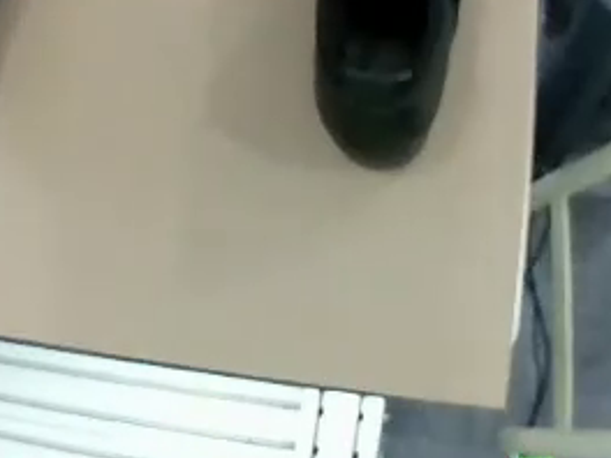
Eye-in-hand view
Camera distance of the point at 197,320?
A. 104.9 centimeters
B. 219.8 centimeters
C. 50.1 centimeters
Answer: C
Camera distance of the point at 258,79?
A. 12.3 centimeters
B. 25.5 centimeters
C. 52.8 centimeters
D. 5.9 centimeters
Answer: C
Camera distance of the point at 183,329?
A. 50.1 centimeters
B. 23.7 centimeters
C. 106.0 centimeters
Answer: A
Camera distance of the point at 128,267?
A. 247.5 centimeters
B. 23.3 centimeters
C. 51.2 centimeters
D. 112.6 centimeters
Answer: C
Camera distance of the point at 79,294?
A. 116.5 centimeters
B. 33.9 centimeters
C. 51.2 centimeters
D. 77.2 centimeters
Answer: C
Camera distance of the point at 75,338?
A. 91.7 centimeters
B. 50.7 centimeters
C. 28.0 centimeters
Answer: B
